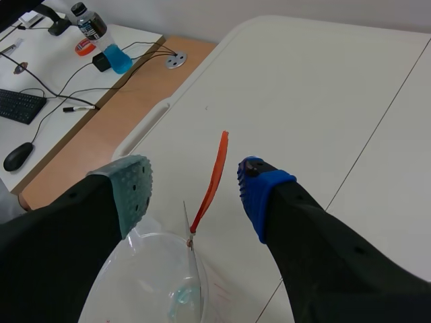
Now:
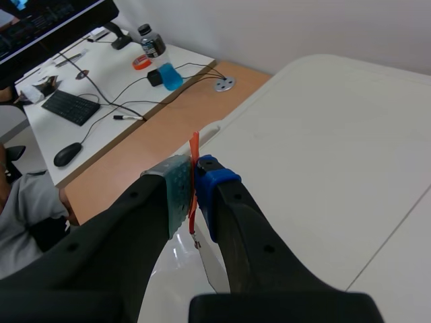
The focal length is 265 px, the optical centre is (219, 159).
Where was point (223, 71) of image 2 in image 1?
[173, 47]
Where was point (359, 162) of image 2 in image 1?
[308, 120]
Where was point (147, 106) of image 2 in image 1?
[98, 94]
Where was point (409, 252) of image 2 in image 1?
[359, 200]
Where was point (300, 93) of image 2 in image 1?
[246, 58]
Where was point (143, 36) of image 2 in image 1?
[79, 16]
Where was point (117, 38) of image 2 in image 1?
[53, 22]
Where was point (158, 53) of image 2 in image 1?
[99, 34]
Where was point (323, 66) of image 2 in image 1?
[267, 28]
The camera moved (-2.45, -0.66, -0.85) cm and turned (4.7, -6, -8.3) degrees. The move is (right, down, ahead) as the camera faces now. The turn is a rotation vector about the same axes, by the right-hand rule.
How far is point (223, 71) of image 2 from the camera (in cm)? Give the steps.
In image 1: (173, 47)
Lens distortion: small
Without the rotation = (173, 47) rotated by (-4.7, 6, 8.3) degrees = (216, 69)
Shift in x = 216 − 223 = -7 px, too small to triangulate
Depth ≈ 91.3 cm
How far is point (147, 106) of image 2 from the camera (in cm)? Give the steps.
In image 1: (98, 94)
Lens distortion: small
Without the rotation = (98, 94) rotated by (-4.7, 6, 8.3) degrees = (140, 105)
Shift in x = 140 − 147 = -7 px, too small to triangulate
Depth ≈ 91.2 cm
